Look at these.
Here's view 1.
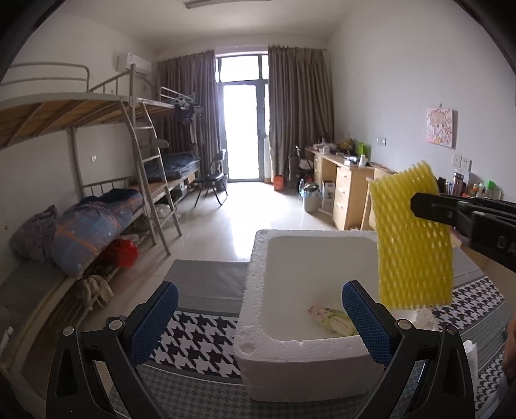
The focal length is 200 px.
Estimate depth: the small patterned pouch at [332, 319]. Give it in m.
0.25 meters

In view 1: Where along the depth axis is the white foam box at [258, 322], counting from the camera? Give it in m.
0.14 meters

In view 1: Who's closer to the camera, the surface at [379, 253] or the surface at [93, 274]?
the surface at [379, 253]

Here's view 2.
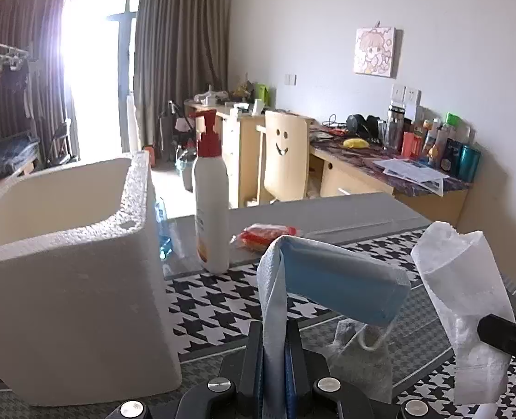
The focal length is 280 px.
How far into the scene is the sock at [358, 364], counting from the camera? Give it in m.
0.21 meters

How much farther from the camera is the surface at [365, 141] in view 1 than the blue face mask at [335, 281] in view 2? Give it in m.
2.03 meters

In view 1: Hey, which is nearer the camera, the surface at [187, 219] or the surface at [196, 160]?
the surface at [187, 219]

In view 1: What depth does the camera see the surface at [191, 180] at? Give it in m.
3.12 meters

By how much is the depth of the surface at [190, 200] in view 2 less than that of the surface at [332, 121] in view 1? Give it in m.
0.78 meters

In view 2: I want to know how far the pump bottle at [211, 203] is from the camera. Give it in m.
0.31 meters

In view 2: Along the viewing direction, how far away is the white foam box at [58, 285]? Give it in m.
0.12 meters

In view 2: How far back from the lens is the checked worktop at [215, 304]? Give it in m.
0.30 meters

